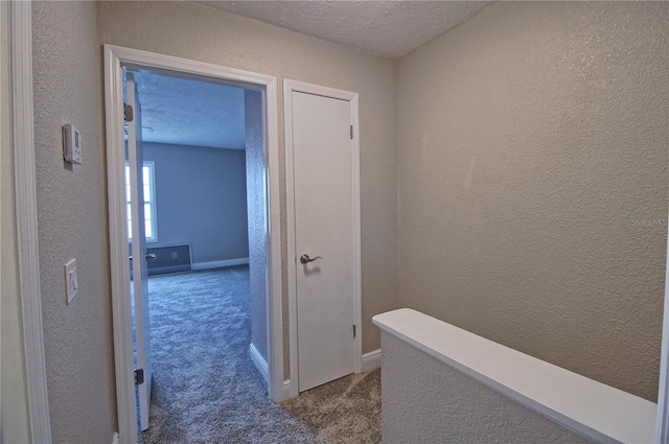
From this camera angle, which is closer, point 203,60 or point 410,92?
point 203,60

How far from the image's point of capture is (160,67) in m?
1.58

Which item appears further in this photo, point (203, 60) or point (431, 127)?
point (431, 127)

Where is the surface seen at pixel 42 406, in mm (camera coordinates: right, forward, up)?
(-616, 628, -390)

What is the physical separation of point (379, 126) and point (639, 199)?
1.55 metres

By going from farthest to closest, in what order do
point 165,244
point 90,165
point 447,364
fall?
point 165,244
point 90,165
point 447,364

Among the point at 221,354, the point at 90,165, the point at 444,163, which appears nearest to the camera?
the point at 90,165

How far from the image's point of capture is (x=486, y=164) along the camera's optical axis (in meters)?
1.75

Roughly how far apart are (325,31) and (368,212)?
1.26 m

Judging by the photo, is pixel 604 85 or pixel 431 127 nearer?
pixel 604 85

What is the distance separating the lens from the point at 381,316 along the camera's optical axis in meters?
1.16

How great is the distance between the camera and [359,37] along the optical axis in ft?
6.59

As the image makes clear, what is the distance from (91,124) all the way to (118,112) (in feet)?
0.79

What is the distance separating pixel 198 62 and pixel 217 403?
2102mm

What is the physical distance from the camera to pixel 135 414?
1570 millimetres

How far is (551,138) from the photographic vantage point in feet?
4.76

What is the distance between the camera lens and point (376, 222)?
2.32m

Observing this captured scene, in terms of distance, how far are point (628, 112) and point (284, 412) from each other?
2.32 meters

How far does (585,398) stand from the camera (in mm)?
670

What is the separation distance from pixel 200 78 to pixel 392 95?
1395 mm

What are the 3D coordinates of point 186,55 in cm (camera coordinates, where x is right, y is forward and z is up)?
(-82, 164, 92)

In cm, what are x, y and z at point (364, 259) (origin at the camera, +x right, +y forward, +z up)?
(23, 228, -29)

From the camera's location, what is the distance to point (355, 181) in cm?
219
